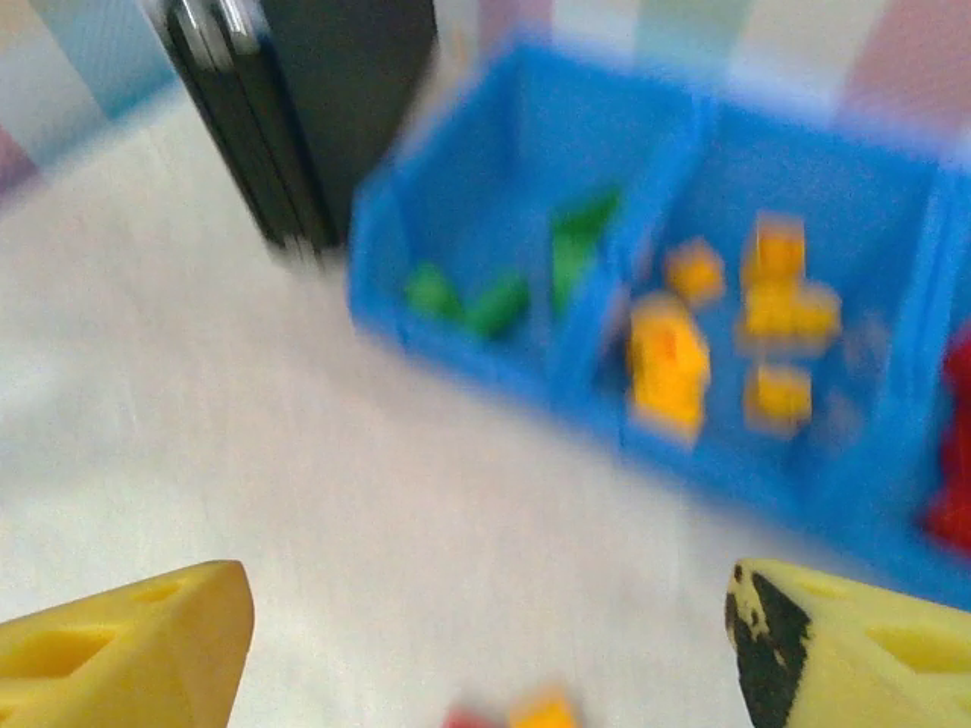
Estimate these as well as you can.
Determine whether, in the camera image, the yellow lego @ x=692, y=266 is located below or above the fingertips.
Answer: Above.
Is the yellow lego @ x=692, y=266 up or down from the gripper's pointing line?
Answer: down
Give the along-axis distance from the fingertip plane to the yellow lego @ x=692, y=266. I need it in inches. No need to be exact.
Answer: 14
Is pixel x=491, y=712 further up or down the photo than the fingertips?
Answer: Down.
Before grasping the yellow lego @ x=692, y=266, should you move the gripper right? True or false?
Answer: True.
